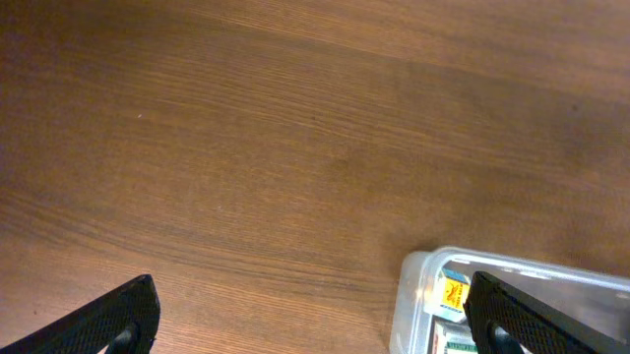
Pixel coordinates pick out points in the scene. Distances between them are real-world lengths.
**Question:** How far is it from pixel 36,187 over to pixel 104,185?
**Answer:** ~6.9 cm.

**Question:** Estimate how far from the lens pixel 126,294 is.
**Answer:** ~8.0 cm.

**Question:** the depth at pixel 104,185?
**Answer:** ~33.2 cm.

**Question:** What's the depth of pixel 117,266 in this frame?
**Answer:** ~32.0 cm.

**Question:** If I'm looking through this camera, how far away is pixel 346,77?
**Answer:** ~36.4 cm.

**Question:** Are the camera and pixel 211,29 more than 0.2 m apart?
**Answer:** Yes.

